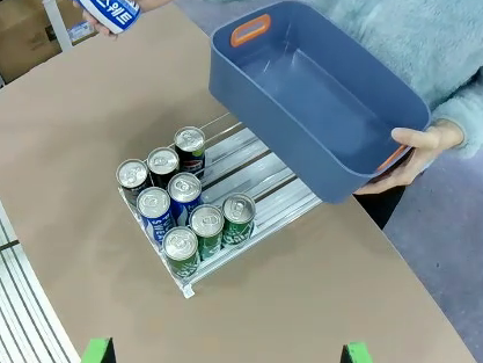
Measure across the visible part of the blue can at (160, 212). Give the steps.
Actual size ≈ 4.4 cm
Edge pixels: (143, 220), (170, 209)
Size in pixels = √((170 - 143)² + (220 - 209)²) = 29 px
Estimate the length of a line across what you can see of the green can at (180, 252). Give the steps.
Actual size ≈ 4.7 cm
Edge pixels: (164, 254), (197, 251)
Size in pixels = √((197 - 164)² + (254 - 251)²) = 33 px
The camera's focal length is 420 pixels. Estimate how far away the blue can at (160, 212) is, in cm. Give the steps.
Depth = focal length · actual size / size in pixels = 420 · 4.4 / 29 = 63.7 cm
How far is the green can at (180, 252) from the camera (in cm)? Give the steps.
Depth = focal length · actual size / size in pixels = 420 · 4.7 / 33 = 59.8 cm
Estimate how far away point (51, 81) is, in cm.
88.8
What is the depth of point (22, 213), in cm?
77.5
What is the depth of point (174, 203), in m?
0.646
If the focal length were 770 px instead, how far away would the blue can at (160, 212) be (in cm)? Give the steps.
Depth = focal length · actual size / size in pixels = 770 · 4.4 / 29 = 116.8 cm
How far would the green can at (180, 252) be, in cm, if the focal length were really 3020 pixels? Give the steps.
Depth = focal length · actual size / size in pixels = 3020 · 4.7 / 33 = 430.1 cm
